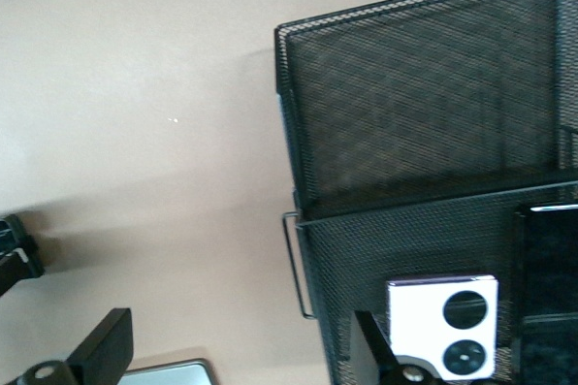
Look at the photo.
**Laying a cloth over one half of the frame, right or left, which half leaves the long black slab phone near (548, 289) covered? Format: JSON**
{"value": "right"}

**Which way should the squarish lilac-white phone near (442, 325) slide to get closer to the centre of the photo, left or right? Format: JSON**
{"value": "left"}

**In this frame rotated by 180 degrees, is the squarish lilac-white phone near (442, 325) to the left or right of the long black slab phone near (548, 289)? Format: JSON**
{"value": "right"}

